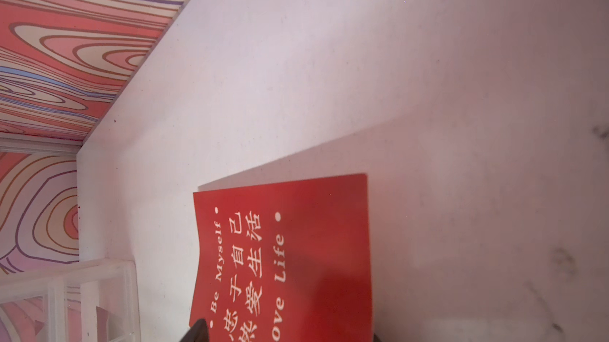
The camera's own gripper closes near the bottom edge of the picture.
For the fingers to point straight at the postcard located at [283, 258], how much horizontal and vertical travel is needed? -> Right: 0.0 in / up: 0.8 in
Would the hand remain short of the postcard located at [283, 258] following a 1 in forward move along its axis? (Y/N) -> N
